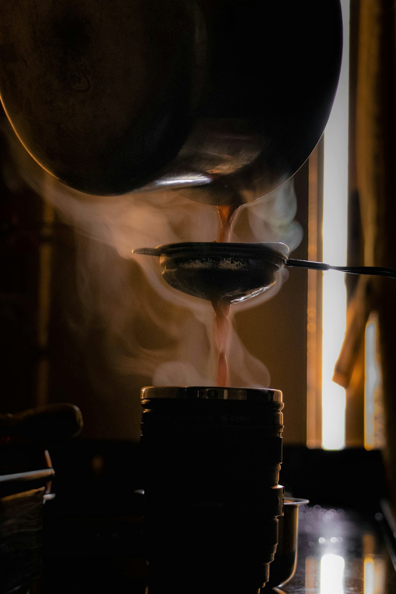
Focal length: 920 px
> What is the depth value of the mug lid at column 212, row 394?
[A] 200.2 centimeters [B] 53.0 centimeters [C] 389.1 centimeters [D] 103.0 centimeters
[B]
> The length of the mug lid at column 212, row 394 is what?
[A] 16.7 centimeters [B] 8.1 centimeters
[B]
